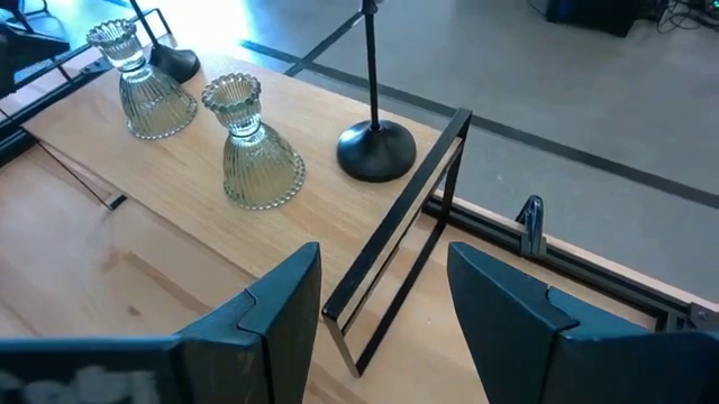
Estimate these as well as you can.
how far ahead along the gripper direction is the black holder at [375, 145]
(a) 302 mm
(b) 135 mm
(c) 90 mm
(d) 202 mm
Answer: (d) 202 mm
